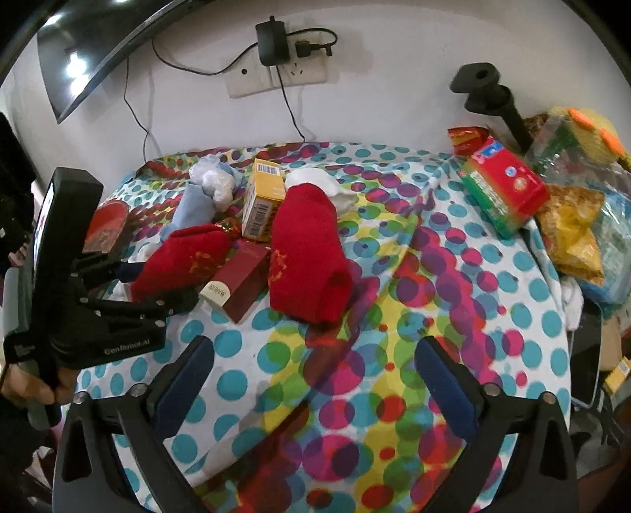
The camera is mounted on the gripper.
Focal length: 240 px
**Question:** Kindly provide the distance between the point at (499,295) and the point at (436,186). Use cm. Roughly is fine.
**Answer:** 16

**Question:** Work out how much farther the point at (195,89) lies from the camera than the point at (338,75) does. Use cm. Roughly is fine.
**Answer:** 4

**Question:** Can you tell how far the point at (234,445) is from the camera in cm? Roughly is fine.
**Answer:** 11

**Question:** Which is closer to the camera if you compare the point at (453,176) and the point at (200,353)?
**Answer:** point at (200,353)

**Question:** What's the camera depth reading for the point at (436,186) in cm? Roughly is fine.
**Answer:** 26

